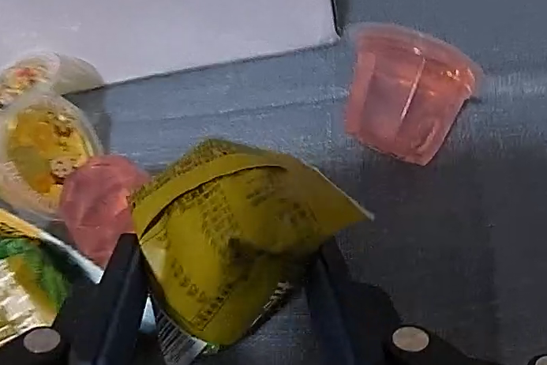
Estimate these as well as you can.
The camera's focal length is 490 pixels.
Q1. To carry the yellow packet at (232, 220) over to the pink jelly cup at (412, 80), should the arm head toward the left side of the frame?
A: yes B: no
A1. B

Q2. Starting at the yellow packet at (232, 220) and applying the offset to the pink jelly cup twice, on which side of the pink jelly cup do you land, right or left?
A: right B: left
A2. A

